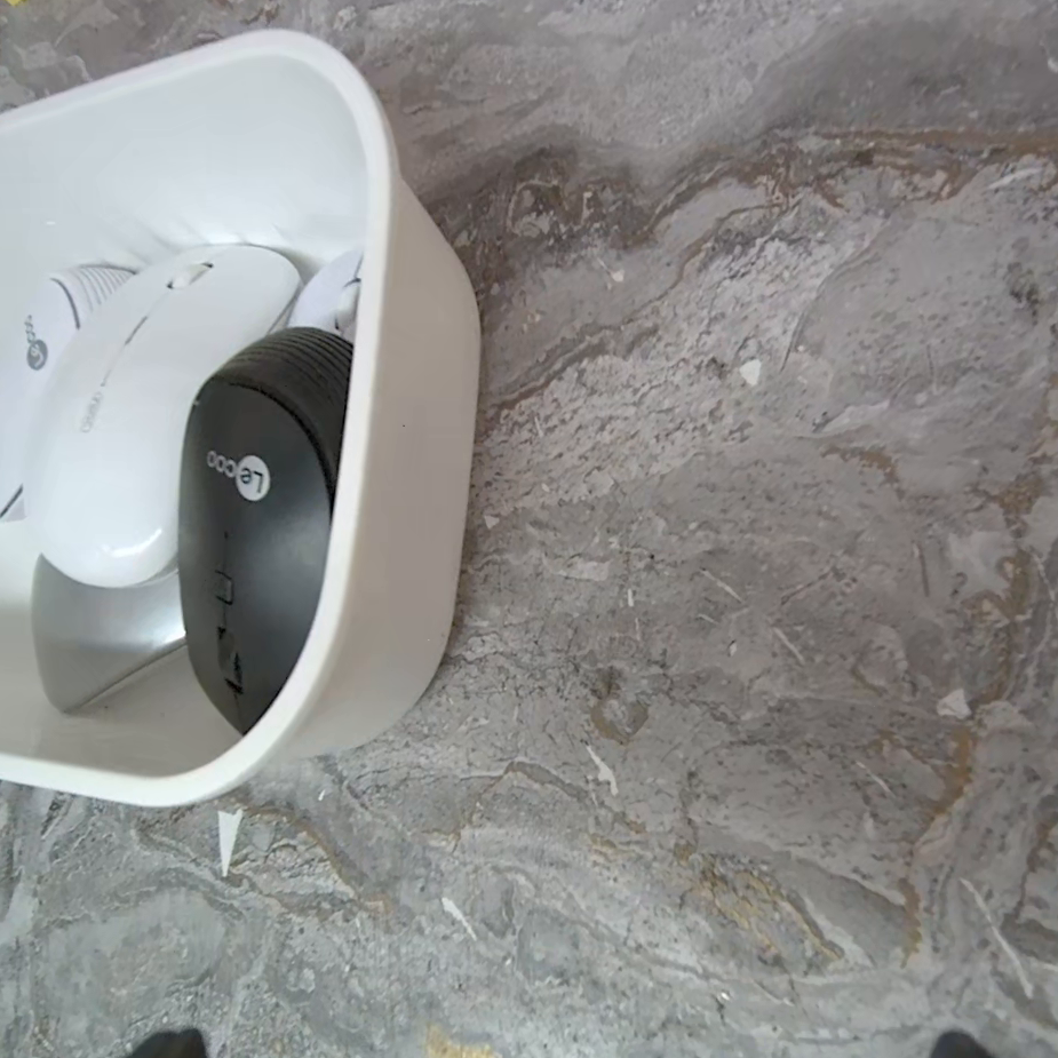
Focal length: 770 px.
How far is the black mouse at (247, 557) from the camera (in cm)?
18.0
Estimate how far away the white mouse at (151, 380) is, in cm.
21.7
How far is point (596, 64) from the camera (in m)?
0.218
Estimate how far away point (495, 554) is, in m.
0.213
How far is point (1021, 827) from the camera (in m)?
0.157
